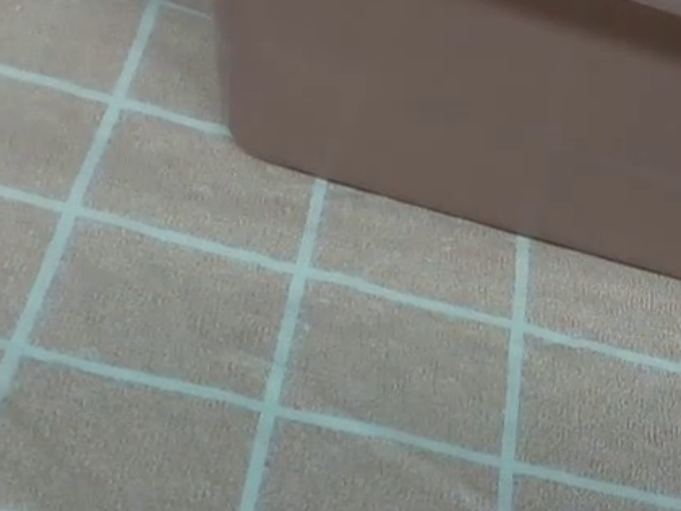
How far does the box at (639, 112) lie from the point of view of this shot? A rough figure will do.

28 cm.

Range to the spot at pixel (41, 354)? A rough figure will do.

26 cm.

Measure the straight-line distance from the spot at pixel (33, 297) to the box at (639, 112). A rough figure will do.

12 cm.

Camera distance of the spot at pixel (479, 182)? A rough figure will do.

30 cm.

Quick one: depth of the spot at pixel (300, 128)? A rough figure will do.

30 cm.

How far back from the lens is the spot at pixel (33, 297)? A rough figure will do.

27 cm.

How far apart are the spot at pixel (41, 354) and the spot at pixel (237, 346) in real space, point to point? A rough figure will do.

4 cm.

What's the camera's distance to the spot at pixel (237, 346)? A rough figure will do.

27 cm.

